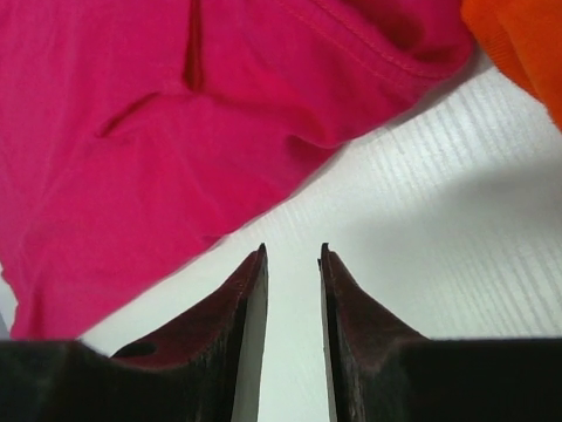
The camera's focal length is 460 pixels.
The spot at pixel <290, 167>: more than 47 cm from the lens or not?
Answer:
No.
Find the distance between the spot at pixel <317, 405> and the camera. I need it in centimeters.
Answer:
25.8 cm.
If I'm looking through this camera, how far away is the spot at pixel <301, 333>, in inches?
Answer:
It's roughly 9.9 in from the lens.
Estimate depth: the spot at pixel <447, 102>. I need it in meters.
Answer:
Around 0.163 m.
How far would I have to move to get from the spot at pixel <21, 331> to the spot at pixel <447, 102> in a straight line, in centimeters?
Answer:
About 61.4 cm, straight-line.
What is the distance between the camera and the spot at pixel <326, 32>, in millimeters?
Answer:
151 mm from the camera.
